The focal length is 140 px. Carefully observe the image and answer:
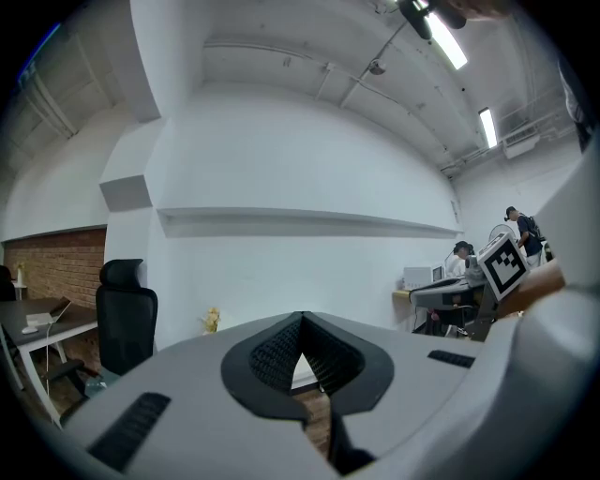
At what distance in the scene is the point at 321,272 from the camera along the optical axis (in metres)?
1.09

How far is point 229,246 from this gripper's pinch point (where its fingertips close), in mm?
939

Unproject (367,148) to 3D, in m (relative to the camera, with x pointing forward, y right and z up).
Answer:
(1.394, 0.786, 1.070)

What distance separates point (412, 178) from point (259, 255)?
2.28 m

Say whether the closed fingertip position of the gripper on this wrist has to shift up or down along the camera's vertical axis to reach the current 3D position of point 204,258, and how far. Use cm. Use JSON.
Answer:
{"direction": "down", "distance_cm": 7.0}

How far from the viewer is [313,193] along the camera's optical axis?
1003 millimetres

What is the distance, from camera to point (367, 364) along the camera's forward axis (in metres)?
0.04

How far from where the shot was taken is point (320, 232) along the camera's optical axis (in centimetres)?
115.5

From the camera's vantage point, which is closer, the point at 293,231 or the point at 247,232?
the point at 247,232

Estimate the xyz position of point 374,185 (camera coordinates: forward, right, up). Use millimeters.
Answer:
(1279, 743, 553)

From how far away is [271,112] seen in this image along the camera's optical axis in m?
1.03

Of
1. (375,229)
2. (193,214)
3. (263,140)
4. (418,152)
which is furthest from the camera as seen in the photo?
(418,152)

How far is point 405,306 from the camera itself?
1.38 m

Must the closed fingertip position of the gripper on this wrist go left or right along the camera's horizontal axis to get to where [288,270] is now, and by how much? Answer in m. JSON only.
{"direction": "left", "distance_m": 0.098}

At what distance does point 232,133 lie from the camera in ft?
2.86

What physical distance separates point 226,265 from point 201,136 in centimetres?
98.5

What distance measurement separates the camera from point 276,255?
1.00m

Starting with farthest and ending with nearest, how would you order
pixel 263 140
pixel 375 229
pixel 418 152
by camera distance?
1. pixel 418 152
2. pixel 375 229
3. pixel 263 140

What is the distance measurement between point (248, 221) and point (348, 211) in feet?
2.51

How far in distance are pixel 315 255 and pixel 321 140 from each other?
105.1 centimetres

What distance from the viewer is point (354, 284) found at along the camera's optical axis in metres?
1.18

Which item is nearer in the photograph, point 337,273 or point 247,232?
point 247,232

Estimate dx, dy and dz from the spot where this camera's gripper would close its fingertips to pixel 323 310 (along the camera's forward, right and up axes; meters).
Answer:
(0.936, 0.176, -0.510)

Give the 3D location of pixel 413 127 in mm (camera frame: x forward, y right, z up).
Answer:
(1614, 1913, 1913)

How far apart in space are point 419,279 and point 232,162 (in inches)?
73.59

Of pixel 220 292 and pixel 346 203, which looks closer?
pixel 220 292

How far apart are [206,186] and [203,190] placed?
36 millimetres
